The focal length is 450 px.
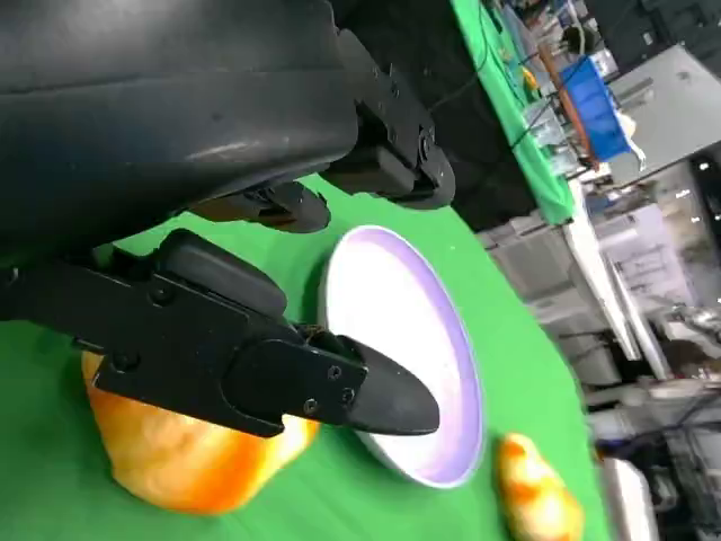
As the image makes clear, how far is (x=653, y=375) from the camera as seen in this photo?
2494 mm

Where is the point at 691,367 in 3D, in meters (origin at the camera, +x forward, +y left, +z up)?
(2.517, -1.862, -0.552)

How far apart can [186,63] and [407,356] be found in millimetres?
311

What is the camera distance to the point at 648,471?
235.2 cm

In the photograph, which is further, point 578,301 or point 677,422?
point 677,422

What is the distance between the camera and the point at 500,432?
0.450 meters

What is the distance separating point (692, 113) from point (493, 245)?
0.729 meters

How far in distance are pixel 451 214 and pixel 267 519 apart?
0.463 m

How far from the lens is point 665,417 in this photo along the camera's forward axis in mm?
2286

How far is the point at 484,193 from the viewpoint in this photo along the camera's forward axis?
1.080 meters

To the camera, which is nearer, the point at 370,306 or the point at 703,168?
the point at 370,306

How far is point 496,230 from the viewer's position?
1153 mm

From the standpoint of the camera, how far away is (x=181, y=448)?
0.474 ft

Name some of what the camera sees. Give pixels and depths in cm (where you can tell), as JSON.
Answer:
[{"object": "blue bin", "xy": [592, 95], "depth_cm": 99.8}, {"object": "empty lilac plate", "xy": [400, 361]}]

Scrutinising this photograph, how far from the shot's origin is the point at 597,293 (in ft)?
4.261

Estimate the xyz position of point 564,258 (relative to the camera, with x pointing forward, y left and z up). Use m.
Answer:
(1.377, -0.617, 0.042)

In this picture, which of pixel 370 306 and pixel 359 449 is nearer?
pixel 359 449

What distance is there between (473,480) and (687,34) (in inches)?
91.13
